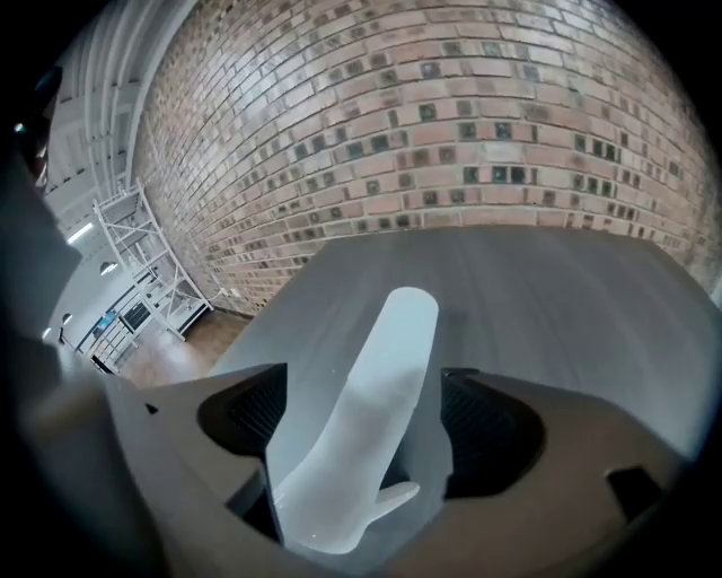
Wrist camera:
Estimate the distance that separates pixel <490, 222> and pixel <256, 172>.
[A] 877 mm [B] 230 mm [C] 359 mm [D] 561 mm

A

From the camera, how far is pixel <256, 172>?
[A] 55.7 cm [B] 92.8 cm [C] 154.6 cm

A

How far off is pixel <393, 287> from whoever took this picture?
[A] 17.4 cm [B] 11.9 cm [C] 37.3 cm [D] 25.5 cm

D

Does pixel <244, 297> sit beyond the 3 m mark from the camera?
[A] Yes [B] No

B

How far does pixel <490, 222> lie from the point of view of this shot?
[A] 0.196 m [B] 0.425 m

B

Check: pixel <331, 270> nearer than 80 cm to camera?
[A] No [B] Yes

B

